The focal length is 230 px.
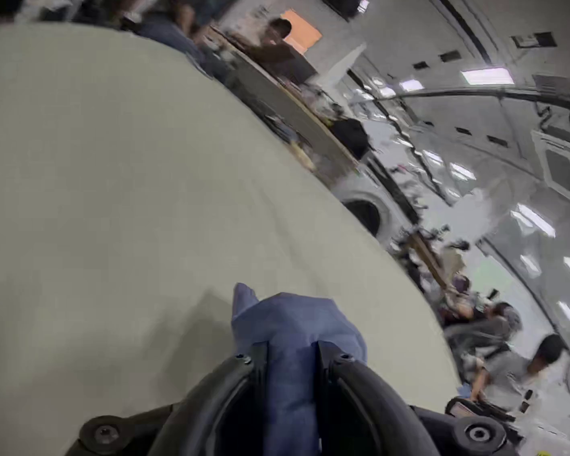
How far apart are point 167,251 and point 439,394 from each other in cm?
80.5

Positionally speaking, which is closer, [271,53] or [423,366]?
[423,366]

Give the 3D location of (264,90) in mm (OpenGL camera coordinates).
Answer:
(-110, 740, -1099)

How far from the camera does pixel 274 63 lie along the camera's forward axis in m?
1.093

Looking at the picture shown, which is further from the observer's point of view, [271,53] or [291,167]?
[271,53]

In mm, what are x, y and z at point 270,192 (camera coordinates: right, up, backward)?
(-29, 70, -449)

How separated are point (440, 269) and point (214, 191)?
1827 mm

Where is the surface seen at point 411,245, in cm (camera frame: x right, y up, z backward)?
(88.9, -11.2, -144.8)

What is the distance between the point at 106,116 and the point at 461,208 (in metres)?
7.618

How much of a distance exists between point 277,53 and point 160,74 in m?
0.777

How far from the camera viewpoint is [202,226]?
0.807ft

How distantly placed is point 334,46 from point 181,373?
6.472 meters

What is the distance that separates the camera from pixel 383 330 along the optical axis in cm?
44.6

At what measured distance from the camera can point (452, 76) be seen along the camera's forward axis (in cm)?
498.6

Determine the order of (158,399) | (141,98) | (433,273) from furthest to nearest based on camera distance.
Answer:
(433,273)
(141,98)
(158,399)

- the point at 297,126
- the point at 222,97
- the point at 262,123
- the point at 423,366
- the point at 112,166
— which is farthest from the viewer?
the point at 297,126

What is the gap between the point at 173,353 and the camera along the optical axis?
13.8 cm

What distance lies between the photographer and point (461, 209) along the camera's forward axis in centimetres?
550.3

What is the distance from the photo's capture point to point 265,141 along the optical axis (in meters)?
0.695

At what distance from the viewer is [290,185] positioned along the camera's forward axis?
0.585 meters

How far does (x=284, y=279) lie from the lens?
299 mm

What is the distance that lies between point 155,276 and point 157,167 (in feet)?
0.475

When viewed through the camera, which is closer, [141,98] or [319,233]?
[141,98]
